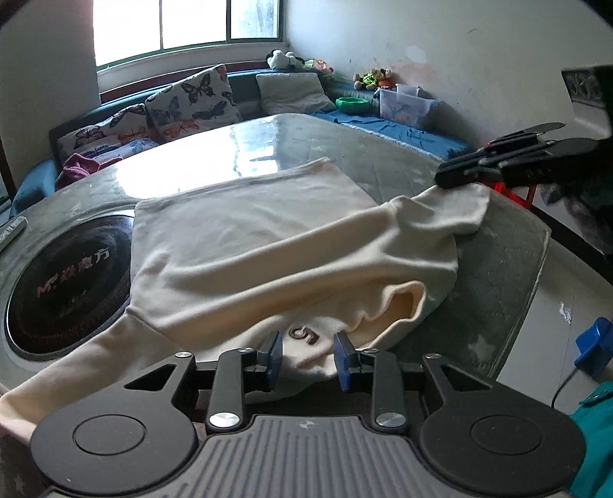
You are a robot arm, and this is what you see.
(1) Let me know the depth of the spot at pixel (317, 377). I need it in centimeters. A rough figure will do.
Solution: 16 centimeters
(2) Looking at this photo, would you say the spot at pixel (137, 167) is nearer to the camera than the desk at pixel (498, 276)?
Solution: no
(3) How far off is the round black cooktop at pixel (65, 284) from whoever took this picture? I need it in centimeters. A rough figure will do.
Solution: 24 centimeters
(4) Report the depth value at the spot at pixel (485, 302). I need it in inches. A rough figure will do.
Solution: 10 inches
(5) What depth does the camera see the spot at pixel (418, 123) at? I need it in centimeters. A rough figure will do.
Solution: 182 centimeters
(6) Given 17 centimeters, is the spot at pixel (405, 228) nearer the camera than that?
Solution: no
